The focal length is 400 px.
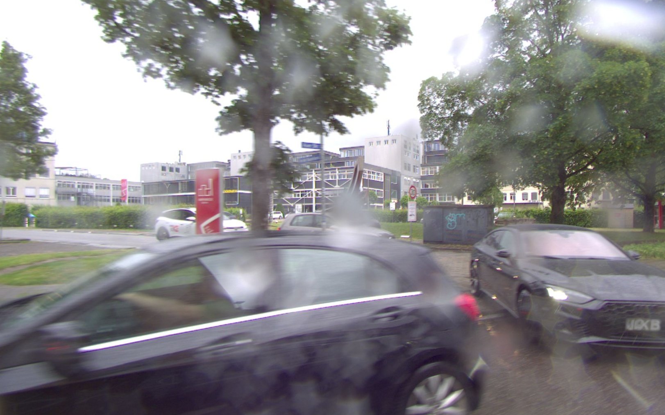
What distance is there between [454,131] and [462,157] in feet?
14.0

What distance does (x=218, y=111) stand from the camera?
302 inches

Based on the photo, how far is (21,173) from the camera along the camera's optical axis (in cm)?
2030

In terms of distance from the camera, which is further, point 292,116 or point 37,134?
point 37,134

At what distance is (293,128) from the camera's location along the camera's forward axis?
28.2ft

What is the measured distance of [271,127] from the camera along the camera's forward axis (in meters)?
6.73

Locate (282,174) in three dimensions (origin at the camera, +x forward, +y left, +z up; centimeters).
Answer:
(705, 87, 55)

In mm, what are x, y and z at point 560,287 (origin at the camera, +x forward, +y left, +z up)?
(4563, -2629, -879)

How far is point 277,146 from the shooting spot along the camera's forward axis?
23.8ft

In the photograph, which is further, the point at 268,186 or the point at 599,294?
the point at 268,186

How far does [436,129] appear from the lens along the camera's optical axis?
82.8 feet

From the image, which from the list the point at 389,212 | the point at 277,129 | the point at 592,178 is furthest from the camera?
the point at 389,212

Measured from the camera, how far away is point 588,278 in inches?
172

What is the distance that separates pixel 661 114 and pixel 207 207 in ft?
53.0

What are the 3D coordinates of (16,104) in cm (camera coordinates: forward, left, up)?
(1729, 1319, 416)

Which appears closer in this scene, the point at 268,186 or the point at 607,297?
the point at 607,297

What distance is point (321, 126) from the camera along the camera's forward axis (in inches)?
327

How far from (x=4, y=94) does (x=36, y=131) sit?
6.22 ft

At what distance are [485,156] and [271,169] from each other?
559 inches

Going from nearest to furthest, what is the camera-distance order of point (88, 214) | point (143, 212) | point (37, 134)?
point (37, 134) < point (143, 212) < point (88, 214)

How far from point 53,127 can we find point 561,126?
2250cm

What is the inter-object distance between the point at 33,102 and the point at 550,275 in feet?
69.1

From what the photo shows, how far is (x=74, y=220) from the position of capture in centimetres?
4295
